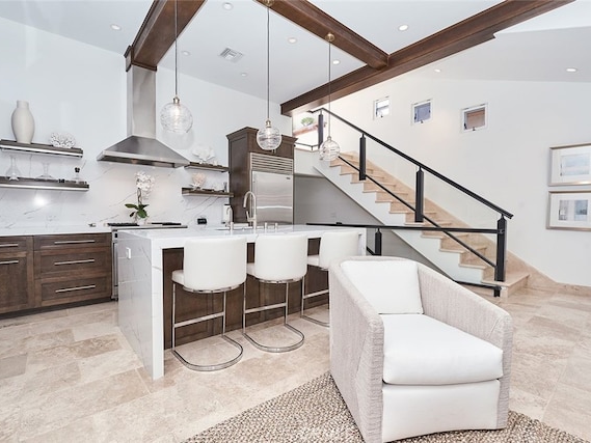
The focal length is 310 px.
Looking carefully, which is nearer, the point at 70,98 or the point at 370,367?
the point at 370,367

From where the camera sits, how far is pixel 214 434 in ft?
5.12

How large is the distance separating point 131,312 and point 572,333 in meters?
4.08

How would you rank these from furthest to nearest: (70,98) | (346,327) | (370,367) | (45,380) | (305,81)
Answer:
(305,81) > (70,98) > (45,380) > (346,327) > (370,367)

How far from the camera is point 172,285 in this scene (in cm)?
256

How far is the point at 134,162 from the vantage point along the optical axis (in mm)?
4405

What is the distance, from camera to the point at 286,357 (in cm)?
244

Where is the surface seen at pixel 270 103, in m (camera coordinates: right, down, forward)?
(-0.50, -2.38, 6.19)

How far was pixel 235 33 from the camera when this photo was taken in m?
3.83

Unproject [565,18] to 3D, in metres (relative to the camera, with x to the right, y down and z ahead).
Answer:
(2.71, -2.04, 3.12)

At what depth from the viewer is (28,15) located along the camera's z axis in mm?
3540

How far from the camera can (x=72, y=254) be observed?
3551mm

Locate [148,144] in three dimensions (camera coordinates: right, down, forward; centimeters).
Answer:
(-210, -109, 435)

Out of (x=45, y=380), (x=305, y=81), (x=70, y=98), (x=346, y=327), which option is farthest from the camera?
(x=305, y=81)

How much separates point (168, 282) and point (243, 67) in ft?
11.9

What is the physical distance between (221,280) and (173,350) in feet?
2.59

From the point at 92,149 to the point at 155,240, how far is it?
2.95 meters

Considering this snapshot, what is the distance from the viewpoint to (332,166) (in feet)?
21.1

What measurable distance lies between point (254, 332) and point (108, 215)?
9.36 ft

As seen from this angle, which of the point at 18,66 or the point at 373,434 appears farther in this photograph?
the point at 18,66

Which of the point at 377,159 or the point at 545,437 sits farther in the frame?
the point at 377,159

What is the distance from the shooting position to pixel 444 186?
199 inches

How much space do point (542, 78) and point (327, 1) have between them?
3546mm
